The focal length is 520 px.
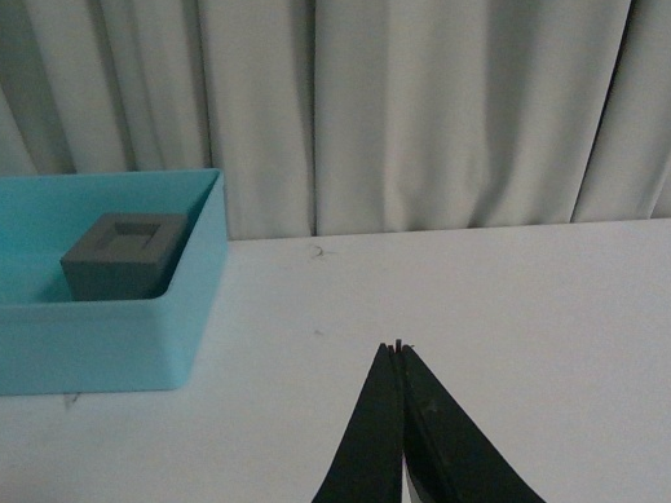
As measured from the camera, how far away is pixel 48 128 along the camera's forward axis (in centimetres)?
56.3

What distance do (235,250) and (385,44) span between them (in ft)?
0.95

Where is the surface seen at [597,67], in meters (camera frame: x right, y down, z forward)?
(0.268, -0.188, 0.520)

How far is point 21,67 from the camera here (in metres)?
0.52

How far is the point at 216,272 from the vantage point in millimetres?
543

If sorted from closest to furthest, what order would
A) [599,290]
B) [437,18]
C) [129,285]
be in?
[129,285] → [437,18] → [599,290]

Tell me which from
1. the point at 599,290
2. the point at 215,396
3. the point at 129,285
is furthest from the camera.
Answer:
the point at 599,290

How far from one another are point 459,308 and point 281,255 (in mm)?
215

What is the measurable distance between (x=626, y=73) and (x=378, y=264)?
330 millimetres

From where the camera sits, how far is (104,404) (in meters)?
0.43

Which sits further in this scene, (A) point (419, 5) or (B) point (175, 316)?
(A) point (419, 5)

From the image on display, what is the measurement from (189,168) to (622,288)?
0.49 meters

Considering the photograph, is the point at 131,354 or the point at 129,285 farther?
the point at 129,285

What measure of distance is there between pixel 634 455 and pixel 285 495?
25.7 cm

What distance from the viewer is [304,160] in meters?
0.59

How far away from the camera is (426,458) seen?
0.247ft

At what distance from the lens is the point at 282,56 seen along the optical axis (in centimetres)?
51.4

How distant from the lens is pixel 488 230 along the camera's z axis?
645mm

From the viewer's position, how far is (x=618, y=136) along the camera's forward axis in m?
0.57

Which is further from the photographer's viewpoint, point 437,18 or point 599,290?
point 599,290

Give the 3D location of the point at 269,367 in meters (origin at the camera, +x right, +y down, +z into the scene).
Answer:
(-0.059, 0.104, 0.461)

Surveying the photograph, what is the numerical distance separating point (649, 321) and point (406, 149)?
30.3 cm

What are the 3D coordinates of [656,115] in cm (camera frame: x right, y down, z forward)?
(35.0, -14.8, 55.6)
